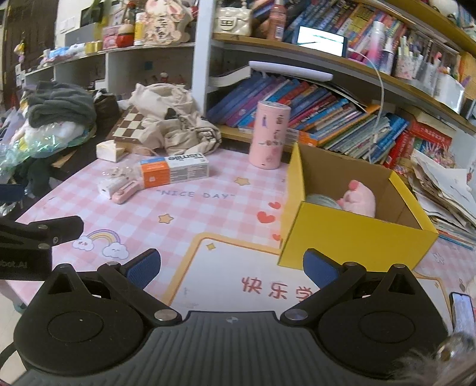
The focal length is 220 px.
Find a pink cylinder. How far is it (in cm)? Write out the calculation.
Pixel: (271, 121)
Edges: (253, 132), (285, 138)
Span in pixels = sqrt((285 - 253)^2 + (138 - 132)^2) = 33 px
True span: about 8.0 cm
Distance = focal length * true span / span in pixels = 220 * 8.0 / 33 = 53.3 cm
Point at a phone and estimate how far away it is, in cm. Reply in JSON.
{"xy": [311, 38], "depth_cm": 46.4}
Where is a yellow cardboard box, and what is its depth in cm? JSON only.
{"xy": [400, 233], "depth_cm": 23.8}
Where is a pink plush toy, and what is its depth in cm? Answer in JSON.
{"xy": [357, 200], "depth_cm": 37.1}
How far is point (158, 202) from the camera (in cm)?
40.7
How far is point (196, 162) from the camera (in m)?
0.472
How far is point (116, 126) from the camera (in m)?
0.561
